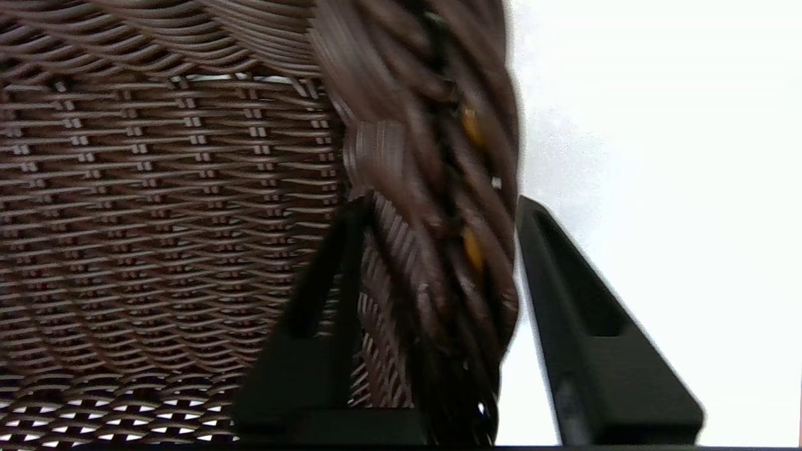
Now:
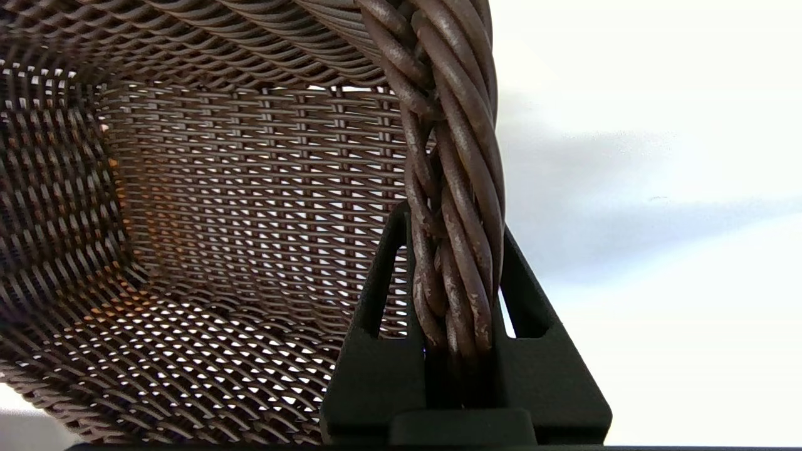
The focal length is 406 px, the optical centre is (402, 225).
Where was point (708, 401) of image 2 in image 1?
out of view
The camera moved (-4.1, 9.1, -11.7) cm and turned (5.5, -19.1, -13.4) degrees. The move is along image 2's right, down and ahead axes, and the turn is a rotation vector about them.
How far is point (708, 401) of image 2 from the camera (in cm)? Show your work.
Same point in image 1: out of view, so can't triangulate
Depth by eye ≈ 30.5 cm
